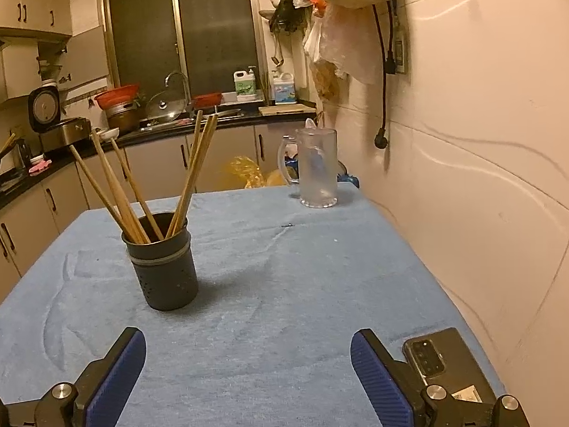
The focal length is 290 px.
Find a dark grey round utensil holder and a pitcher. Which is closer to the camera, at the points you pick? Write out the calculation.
Dark grey round utensil holder: pixel (165, 269), depth: about 31.8 cm
Pitcher: pixel (317, 143), depth: about 50.0 cm
Compare the depths: 31.8 < 50.0
Closer to the camera: dark grey round utensil holder
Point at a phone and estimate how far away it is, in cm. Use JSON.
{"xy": [440, 356], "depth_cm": 22.8}
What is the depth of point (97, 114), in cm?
176.9
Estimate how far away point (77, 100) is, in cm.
169.3
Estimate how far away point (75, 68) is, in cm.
155.8
